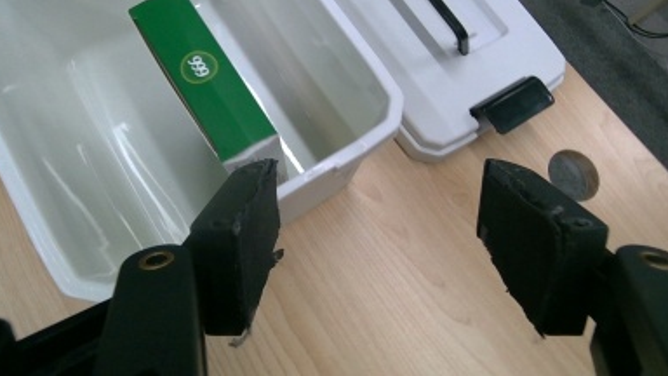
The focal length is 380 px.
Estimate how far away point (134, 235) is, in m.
0.28
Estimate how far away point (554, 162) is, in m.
0.34
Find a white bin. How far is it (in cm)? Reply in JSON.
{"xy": [112, 171], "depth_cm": 28.9}
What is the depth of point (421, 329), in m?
0.28
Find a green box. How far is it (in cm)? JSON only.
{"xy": [218, 98], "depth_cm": 16.5}
